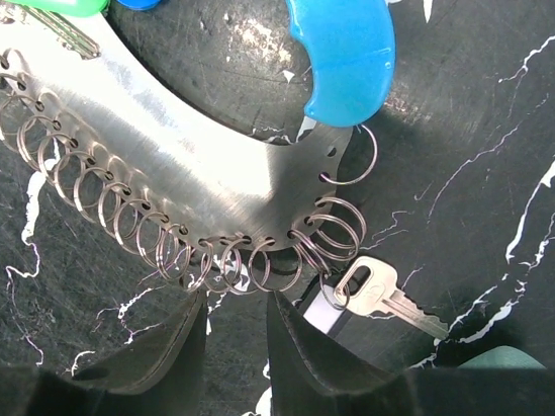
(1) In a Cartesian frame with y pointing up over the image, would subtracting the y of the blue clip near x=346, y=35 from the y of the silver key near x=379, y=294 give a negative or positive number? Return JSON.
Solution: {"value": "negative"}
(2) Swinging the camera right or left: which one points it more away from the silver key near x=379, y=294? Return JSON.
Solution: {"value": "left"}
